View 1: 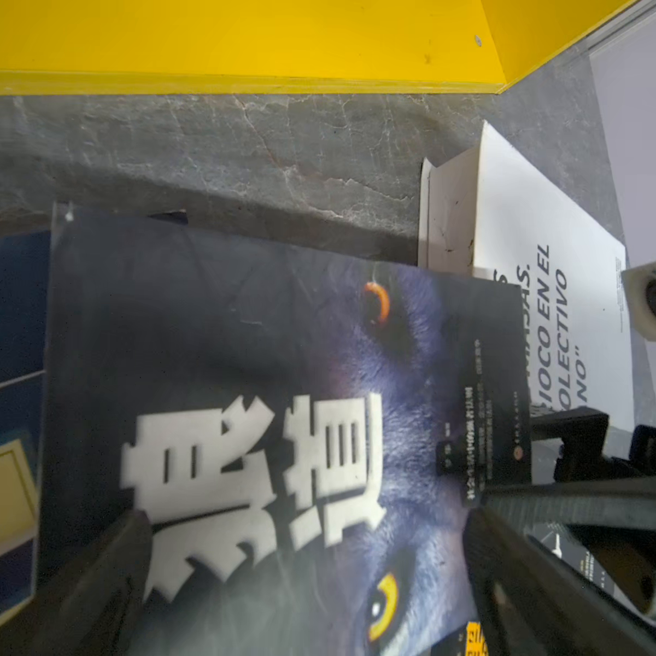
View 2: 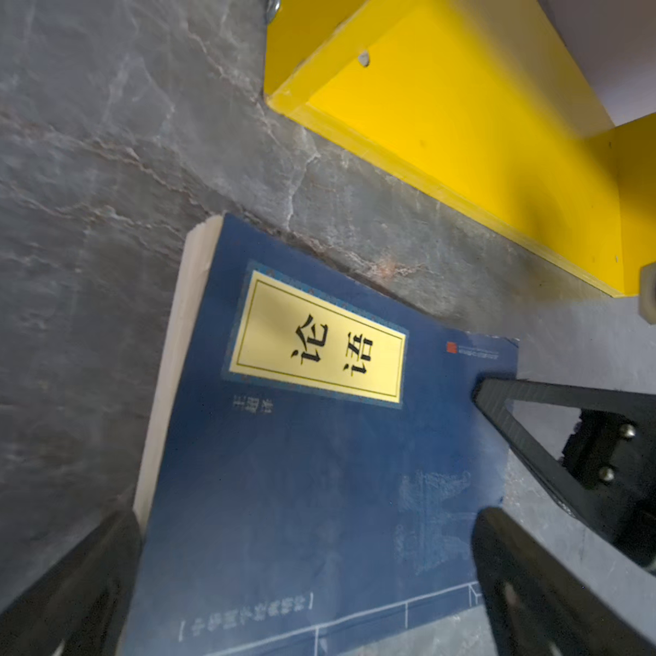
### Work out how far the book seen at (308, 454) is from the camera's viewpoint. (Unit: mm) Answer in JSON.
{"result_mm": 131}

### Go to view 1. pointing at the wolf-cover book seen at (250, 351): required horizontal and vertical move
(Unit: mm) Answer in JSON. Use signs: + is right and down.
{"right_mm": -14, "down_mm": -28}

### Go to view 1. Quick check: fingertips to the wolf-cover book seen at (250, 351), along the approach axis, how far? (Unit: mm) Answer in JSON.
{"result_mm": 39}

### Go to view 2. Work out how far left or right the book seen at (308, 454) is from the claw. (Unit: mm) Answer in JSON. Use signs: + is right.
{"right_mm": 5}

